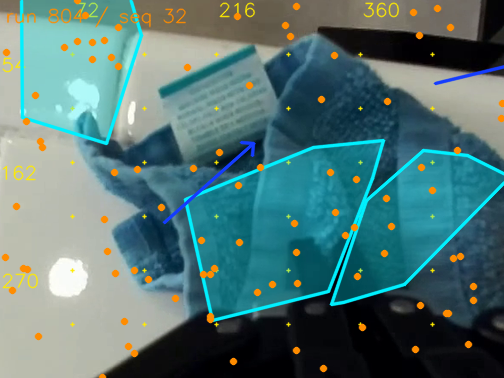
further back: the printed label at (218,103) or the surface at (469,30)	surface at (469,30)
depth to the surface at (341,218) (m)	0.16
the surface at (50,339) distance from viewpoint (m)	0.19
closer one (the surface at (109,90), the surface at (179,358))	surface at (179,358)
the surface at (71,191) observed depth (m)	0.20
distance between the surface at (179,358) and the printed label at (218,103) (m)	0.09
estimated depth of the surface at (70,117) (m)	0.20
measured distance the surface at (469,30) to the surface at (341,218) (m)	1.13
